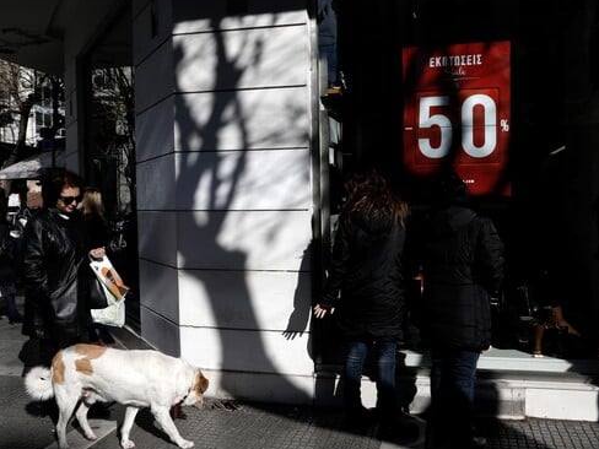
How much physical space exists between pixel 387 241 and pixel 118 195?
4.98m

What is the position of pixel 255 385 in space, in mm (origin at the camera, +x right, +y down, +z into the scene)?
(-378, 1400, 5637)

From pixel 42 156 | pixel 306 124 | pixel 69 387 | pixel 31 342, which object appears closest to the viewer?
pixel 69 387

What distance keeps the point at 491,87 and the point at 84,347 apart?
3.82 meters

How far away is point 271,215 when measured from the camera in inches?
218

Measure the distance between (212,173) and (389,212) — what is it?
1786mm

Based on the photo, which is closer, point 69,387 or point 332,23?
point 69,387

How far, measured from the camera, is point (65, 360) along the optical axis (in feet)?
14.6

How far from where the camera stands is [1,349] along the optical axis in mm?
7874

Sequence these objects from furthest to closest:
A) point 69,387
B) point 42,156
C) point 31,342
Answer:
point 42,156 → point 31,342 → point 69,387

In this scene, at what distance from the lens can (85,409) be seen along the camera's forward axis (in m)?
4.74

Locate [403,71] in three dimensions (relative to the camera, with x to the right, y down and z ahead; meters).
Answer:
(0.92, -1.35, 5.74)

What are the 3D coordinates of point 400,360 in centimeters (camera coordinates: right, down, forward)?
(87, 116, 554)

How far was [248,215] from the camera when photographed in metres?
5.61

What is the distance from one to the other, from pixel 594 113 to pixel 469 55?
127 centimetres

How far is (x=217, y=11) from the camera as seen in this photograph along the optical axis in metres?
5.64

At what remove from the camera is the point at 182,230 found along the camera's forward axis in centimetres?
586

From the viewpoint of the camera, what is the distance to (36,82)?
2396 centimetres

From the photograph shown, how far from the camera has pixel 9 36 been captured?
38.6ft

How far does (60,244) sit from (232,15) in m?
2.40

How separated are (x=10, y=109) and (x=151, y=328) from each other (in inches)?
867

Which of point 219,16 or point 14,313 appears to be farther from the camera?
point 14,313

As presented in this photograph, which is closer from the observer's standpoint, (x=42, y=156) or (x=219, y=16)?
(x=219, y=16)
